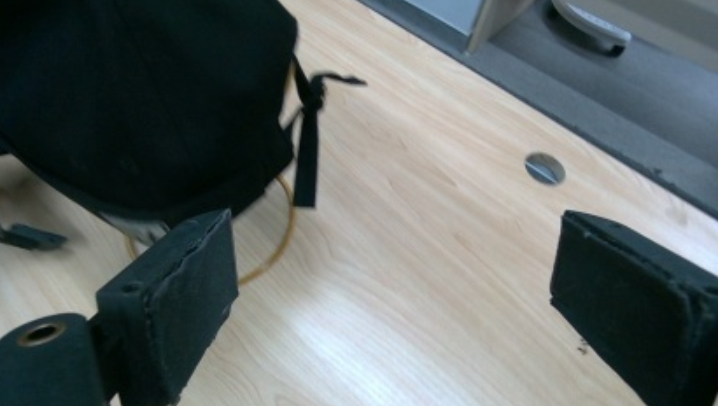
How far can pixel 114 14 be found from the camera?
0.508 feet

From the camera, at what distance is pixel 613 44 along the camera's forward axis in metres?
1.664

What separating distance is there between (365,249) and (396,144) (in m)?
0.144

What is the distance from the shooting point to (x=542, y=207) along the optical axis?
0.424 metres

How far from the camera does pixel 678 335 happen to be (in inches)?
2.42

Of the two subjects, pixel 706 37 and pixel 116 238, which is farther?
pixel 706 37

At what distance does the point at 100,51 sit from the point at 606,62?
6.488ft

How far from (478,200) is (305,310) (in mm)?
221

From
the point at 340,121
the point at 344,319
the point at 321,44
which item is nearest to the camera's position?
the point at 344,319

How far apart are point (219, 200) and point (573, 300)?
6.63 inches

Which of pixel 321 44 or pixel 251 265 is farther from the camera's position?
pixel 321 44

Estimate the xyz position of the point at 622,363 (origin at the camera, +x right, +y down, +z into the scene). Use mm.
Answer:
(51, 31, 73)

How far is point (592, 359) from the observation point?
33.7 cm

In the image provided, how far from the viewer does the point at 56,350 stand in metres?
0.054

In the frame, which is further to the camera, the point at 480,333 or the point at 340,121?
the point at 340,121

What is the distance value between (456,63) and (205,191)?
1.498ft

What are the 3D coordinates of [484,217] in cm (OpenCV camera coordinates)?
(13.4, 1.6, 40.8)

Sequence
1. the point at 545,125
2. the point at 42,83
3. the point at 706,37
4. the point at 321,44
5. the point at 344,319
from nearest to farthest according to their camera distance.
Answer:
the point at 42,83 < the point at 344,319 < the point at 545,125 < the point at 321,44 < the point at 706,37

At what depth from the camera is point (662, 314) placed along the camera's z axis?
6.4 cm

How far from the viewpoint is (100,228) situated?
0.357 metres

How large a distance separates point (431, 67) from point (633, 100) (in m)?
1.420

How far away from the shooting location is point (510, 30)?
1.696 m

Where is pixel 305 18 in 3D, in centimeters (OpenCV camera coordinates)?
(-8.0, -27.8, 57.0)
